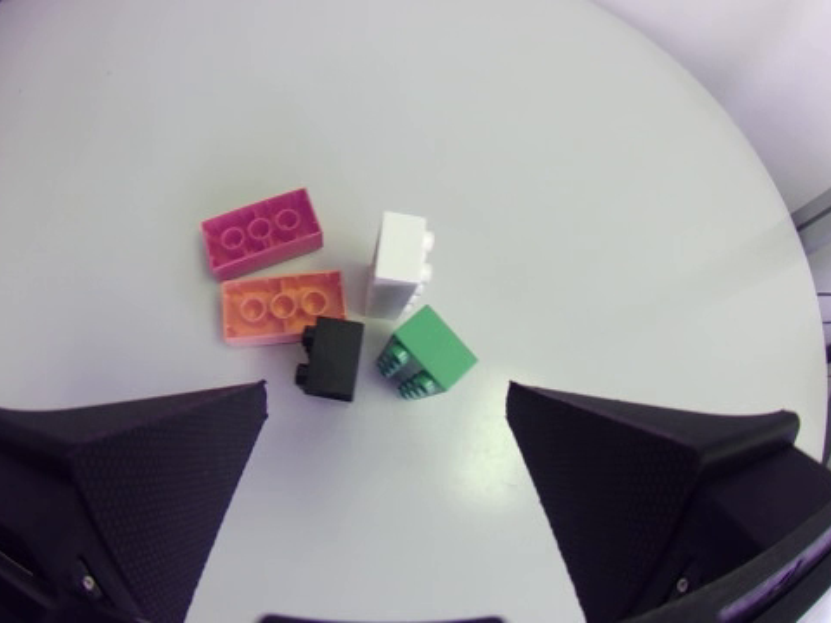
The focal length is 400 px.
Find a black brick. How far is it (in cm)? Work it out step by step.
Position in the image: (333, 357)
Edge pixels: (322, 397), (336, 319)
Size in pixels = sqrt((336 - 322)^2 + (397 - 319)^2) = 79 px
Physical size: about 3.1 cm
Distance = focal length * physical size / size in pixels = 400 * 3.1 / 79 = 15.7 cm
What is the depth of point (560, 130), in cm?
28.9
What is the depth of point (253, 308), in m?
0.194
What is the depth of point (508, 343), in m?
0.224
